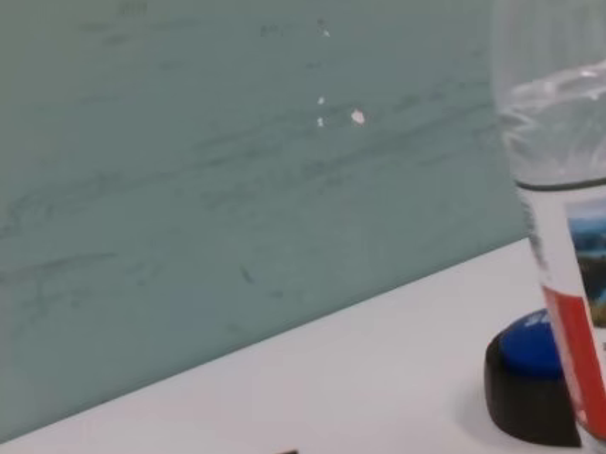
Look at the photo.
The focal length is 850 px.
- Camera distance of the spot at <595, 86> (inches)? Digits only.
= 9.7
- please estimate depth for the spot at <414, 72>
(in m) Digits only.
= 0.589
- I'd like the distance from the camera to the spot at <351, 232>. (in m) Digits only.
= 0.593
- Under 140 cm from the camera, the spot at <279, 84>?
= Yes.
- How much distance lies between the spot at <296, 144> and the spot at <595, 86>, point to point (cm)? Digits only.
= 33.6
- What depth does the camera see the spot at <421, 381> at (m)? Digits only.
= 0.452
